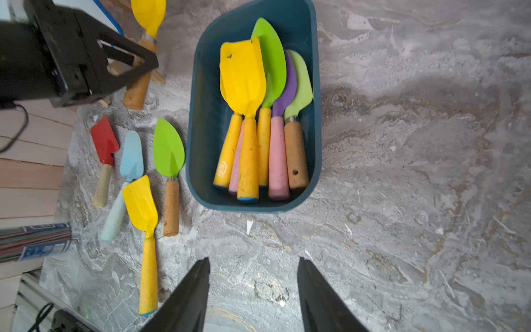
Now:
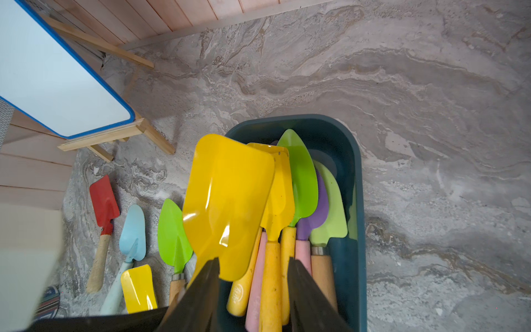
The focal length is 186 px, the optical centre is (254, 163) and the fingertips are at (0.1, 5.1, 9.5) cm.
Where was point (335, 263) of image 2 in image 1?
[305, 130]
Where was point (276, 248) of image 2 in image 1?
[252, 122]
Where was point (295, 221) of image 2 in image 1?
[270, 103]
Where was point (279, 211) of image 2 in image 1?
[255, 96]
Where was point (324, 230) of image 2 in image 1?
[295, 105]
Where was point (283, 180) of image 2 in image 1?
[257, 67]
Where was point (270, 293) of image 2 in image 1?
[247, 152]
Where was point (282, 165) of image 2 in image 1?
[255, 54]
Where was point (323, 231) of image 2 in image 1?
[294, 106]
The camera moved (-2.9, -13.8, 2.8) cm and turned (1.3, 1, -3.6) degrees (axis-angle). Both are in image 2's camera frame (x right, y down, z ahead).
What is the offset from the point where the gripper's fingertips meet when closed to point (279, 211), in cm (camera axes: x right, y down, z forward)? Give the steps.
In image 1: (255, 96)
Lens distortion: small
With the camera's turn undone = (255, 96) rotated by (-1.3, -1, 3.6) degrees = (256, 101)
Disparity in y = 101 - 211 = -110 px
Pixels from centre = 101 - 163 = -62 px
Depth = (focal length · move down - pixels from centre · move ahead) / disparity = (186 · (-13.8) - (-62) · 2.8) / (-110) = (-2566.8 - (-173.6)) / (-110) = -2393.2 / (-110) = 21.8 cm
Right of the camera ≈ 2.9 cm
Down from the camera ≈ 5.3 cm
Offset = (right, down, depth) - fingertips = (2.9, 5.3, 21.8) - (0.1, 5.1, 9.5) = (2.8, 0.2, 12.3) cm
Would closing now pinch that exact spot? no
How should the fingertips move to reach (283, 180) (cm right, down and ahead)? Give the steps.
In image 1: (257, 67)
Lens distortion: small
With the camera's turn undone = (257, 67) rotated by (-1.3, -1, 3.6) degrees = (260, 73)
Disparity in y = 73 - 180 = -107 px
Pixels from centre = 73 - 163 = -90 px
Depth = (focal length · move down - pixels from centre · move ahead) / disparity = (186 · (-13.8) - (-90) · 2.8) / (-107) = (-2566.8 - (-252)) / (-107) = -2314.8 / (-107) = 21.6 cm
Right of the camera = (x - centre x) · depth / focal length = (283 - 254) · 21.6 / 186 = 3.4 cm
Down from the camera = (y - centre y) · depth / focal length = (180 - 163) · 21.6 / 186 = 2.0 cm
Offset = (right, down, depth) - fingertips = (3.4, 2.0, 21.6) - (0.1, 5.1, 9.5) = (3.3, -3.1, 12.1) cm
Would closing now pinch that exact spot? no
